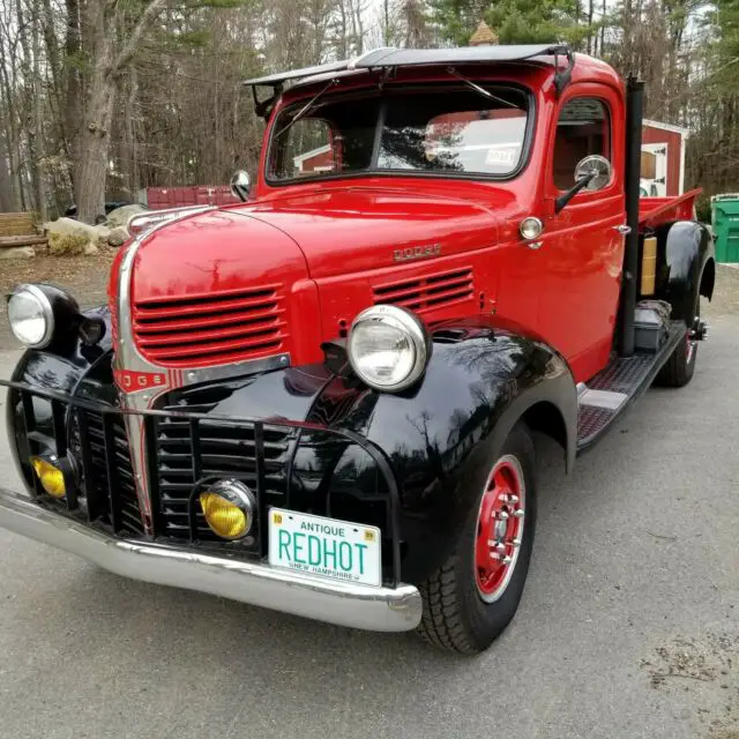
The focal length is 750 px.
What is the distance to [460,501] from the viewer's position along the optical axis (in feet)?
6.73

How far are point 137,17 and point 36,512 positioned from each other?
17504 mm

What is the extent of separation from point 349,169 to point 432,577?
2030 mm

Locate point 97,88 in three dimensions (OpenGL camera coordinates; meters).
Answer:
(-5.24, 5.42, -14.38)

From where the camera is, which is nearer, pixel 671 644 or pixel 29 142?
pixel 671 644

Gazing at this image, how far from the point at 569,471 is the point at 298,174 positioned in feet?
6.68

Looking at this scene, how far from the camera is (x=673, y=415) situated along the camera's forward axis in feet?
16.1

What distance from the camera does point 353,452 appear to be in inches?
79.2

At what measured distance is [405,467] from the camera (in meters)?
1.98

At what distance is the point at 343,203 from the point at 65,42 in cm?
1715

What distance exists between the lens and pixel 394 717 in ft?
7.23

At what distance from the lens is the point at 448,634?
231cm

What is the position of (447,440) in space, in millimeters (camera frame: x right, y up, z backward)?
(213, -194, -2035)

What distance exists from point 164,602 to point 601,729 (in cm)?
163

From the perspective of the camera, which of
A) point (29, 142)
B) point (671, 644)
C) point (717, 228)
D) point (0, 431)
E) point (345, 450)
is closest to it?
point (345, 450)

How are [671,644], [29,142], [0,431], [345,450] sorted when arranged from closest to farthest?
[345,450] < [671,644] < [0,431] < [29,142]

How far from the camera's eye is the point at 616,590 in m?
2.84

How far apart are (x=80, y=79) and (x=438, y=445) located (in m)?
20.1

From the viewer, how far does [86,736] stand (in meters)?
2.15

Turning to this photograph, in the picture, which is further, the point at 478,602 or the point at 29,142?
the point at 29,142

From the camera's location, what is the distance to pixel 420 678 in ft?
7.81

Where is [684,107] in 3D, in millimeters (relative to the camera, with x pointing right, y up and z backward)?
(10938, 9092, -25938)
